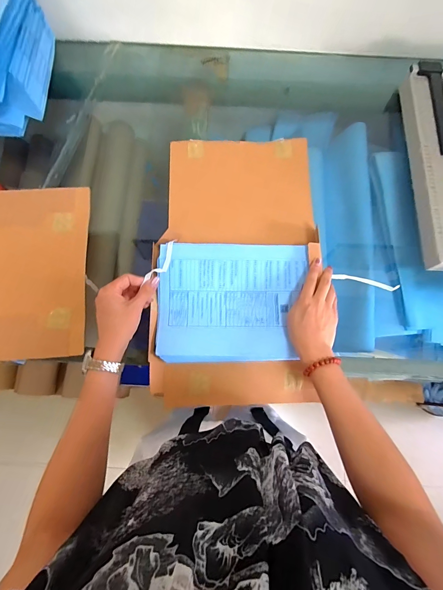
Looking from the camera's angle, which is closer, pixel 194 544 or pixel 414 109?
pixel 194 544

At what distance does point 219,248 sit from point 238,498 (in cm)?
38.9

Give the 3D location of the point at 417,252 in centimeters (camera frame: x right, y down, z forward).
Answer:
(44.6, -9.8, 68.3)

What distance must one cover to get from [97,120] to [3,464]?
1.57m

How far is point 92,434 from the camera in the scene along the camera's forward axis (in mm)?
404

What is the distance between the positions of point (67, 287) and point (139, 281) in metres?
0.12

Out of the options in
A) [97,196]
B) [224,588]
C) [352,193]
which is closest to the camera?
[224,588]

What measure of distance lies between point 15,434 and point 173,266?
4.854ft

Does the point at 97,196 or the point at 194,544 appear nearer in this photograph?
the point at 194,544

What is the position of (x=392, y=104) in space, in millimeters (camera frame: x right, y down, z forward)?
(445, -494, 778)

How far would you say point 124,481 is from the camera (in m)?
0.37

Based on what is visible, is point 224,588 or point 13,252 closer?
point 224,588

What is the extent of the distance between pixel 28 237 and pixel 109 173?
1.801 feet

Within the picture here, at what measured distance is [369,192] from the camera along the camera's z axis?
2.493 feet

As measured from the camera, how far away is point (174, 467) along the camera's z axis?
12.73 inches

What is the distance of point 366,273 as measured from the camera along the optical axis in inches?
27.55

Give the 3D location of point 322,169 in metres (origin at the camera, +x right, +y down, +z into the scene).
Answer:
(0.284, -0.354, 0.844)

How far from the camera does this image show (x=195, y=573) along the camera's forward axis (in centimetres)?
20.0

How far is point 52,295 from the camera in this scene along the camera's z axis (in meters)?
0.49

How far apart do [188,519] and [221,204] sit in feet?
1.91

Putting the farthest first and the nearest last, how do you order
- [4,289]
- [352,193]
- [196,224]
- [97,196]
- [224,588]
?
[97,196] > [352,193] > [196,224] > [4,289] > [224,588]

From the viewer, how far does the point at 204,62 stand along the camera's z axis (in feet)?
2.50

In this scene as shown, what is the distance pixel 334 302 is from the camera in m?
0.53
